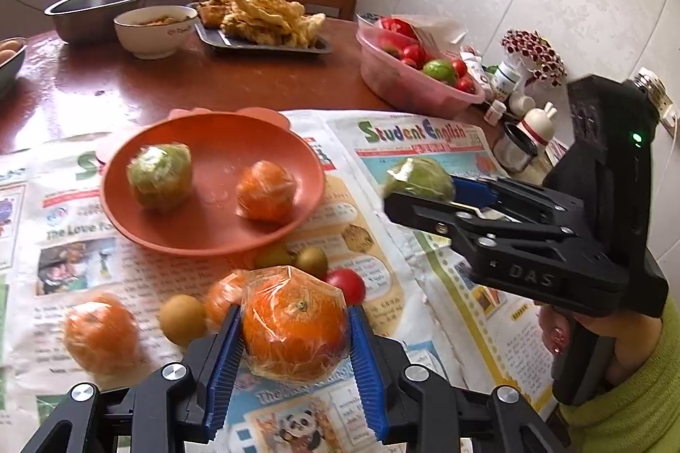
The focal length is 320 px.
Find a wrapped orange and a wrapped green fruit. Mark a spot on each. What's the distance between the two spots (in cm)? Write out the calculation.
Wrapped orange: pixel (266, 191), depth ≈ 19.1 cm
Wrapped green fruit: pixel (159, 176), depth ≈ 17.3 cm
Gap in the image plane ≈ 6.4 cm
Depth gap = 19.1 - 17.3 = 1.8 cm
Total distance = √(gap in the image plane² + depth gap²) = √(6.4² + 1.8²) = 6.6 cm
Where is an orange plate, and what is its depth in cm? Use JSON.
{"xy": [213, 230], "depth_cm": 20.4}
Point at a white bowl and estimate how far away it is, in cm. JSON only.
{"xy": [154, 31], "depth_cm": 28.8}
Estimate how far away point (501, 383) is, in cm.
18.6
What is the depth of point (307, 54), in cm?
43.4
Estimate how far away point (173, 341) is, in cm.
14.8
